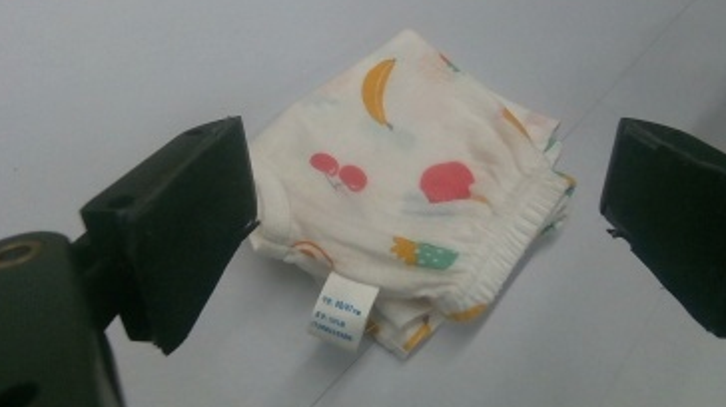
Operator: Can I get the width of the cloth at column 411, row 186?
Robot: 133 mm
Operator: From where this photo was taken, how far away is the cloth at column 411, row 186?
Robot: 222 mm
